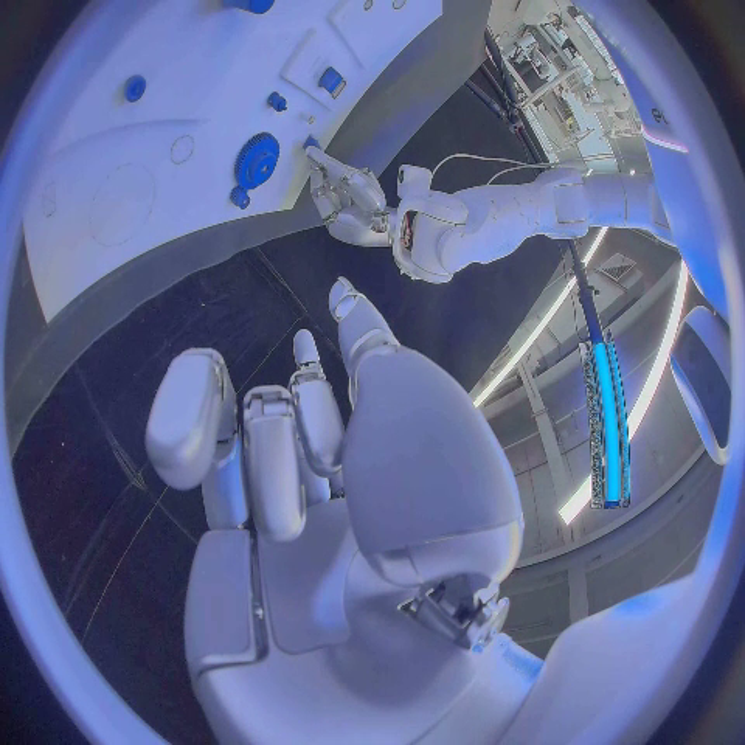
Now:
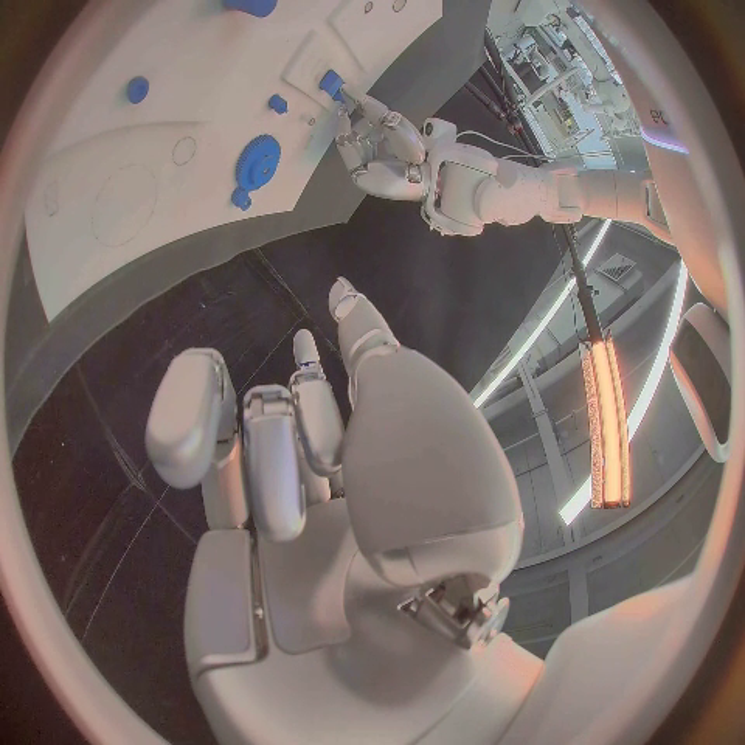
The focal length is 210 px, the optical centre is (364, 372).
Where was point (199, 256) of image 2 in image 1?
[198, 255]
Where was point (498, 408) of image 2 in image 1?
[498, 407]
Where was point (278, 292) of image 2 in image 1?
[278, 291]
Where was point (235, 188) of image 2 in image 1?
[233, 186]
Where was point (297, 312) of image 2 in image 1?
[297, 311]
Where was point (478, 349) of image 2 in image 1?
[478, 349]
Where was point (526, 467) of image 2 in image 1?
[526, 467]
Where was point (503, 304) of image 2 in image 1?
[503, 304]
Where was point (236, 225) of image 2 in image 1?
[235, 224]
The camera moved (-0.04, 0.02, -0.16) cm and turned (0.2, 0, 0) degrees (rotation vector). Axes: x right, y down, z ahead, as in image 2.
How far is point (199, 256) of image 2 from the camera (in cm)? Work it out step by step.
Same point in image 1: (198, 255)
Lens distortion: too large to triangulate
Depth by eye ≈ 22.8 cm
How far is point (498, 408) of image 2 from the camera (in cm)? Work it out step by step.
Same point in image 1: (498, 407)
Lens distortion: too large to triangulate
Depth by eye ≈ 270.8 cm
